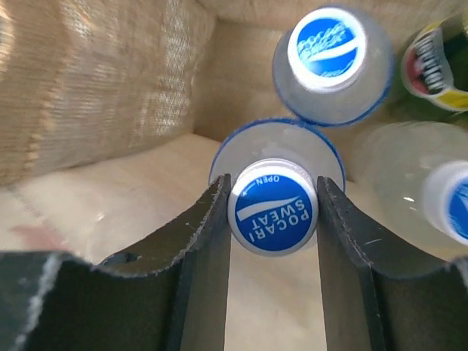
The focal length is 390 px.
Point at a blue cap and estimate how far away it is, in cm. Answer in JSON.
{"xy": [328, 40], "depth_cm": 15.2}
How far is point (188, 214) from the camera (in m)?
0.104
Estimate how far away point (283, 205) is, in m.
0.122
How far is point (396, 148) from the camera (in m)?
0.209
